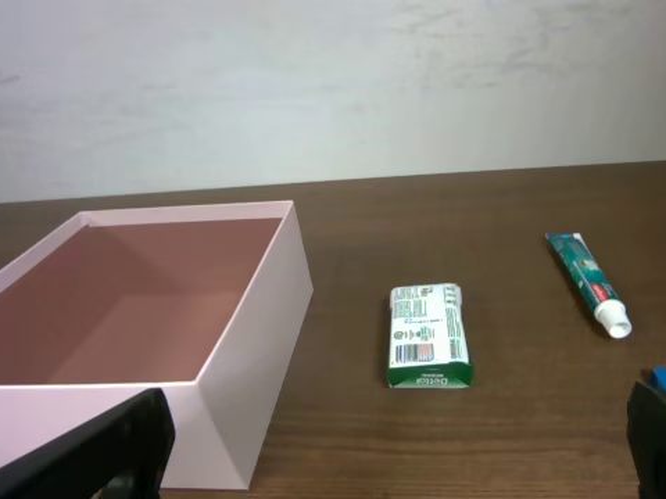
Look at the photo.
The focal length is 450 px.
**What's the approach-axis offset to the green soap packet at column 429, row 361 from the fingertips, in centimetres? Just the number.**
16.4

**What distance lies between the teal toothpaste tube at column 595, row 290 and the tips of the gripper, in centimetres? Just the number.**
30.1

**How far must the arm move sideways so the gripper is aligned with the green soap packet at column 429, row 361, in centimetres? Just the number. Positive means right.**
2.6

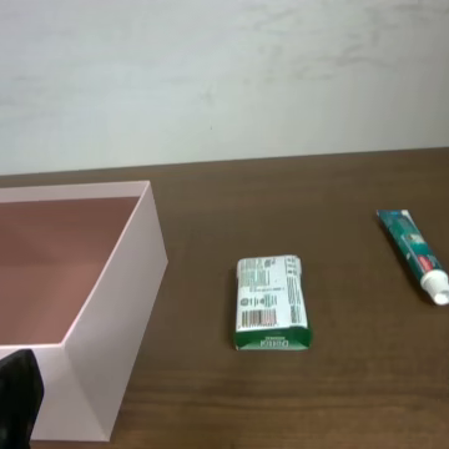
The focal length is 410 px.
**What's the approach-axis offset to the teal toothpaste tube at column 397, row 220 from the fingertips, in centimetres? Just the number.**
30.8

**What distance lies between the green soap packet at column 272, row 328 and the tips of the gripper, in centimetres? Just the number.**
20.2

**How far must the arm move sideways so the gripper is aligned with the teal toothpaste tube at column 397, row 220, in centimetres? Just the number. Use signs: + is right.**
16.4

